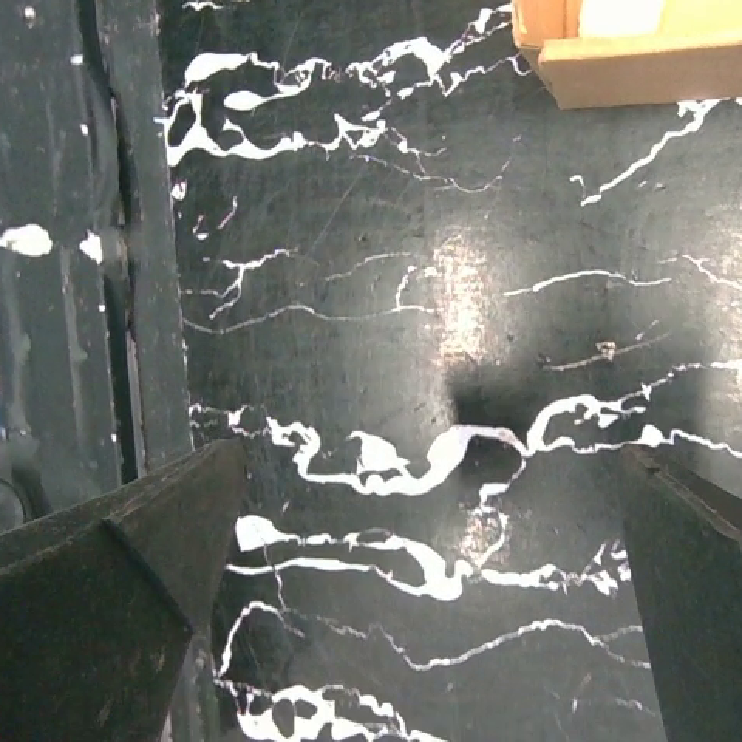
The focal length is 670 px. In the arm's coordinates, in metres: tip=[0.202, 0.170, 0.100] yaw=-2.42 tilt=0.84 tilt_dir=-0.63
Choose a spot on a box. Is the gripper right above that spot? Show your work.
Box: at (730, 47)
Going straight down, the gripper lands at: (494, 413)
Offset right in the image ~ 0.068 m
Offset up in the image ~ 0.097 m
Image right, in the arm's axes = (cos(yaw), sin(yaw)) = (cos(-2.42), sin(-2.42)) = (-0.751, -0.661)
Image up, in the arm's axes = (-sin(yaw), cos(yaw)) = (0.661, -0.751)
Move = offset right * image right + offset up * image up = 0.068 * (-0.751, -0.661) + 0.097 * (0.661, -0.751) = (0.013, -0.118) m
New position = tip + move = (0.202, 0.170) + (0.013, -0.118) = (0.215, 0.052) m
Distance to move = sqrt(0.013**2 + (-0.118)**2) = 0.119 m
Lined up (within 0.02 m)? 0.119 >= 0.02, so no
